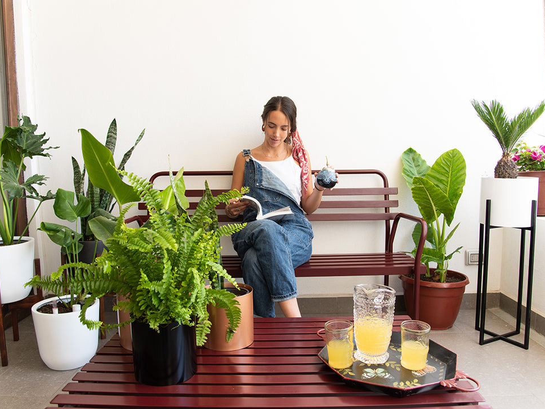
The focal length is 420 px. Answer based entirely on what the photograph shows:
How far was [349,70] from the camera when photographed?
8.88 feet

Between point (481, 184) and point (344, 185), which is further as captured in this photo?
point (344, 185)

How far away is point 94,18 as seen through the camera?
2622mm

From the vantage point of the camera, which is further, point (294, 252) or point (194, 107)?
point (194, 107)

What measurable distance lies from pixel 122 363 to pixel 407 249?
7.07 ft

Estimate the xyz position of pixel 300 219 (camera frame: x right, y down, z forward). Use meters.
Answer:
(0.17, 0.09, 2.50)

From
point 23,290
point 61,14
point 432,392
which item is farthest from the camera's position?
point 61,14

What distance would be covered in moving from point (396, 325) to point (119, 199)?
129cm

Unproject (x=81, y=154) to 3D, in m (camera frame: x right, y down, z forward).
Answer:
(-1.24, -0.33, 2.71)

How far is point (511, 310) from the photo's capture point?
2710mm

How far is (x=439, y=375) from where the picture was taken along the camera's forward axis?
1.01 m

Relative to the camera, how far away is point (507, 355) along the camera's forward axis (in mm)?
2159

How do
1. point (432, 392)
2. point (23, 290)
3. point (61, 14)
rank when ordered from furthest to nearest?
point (61, 14)
point (23, 290)
point (432, 392)

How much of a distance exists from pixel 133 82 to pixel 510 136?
2210mm

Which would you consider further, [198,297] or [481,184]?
[481,184]

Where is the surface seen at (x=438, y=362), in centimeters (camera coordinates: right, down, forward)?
(43, 41, 109)

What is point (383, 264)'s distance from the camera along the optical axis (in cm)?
233

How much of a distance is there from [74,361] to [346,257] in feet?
5.08

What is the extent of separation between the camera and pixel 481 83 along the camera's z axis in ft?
9.00

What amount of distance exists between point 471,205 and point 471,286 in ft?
1.84

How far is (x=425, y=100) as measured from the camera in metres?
2.74

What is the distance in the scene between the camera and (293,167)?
258cm

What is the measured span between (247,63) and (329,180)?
970 millimetres
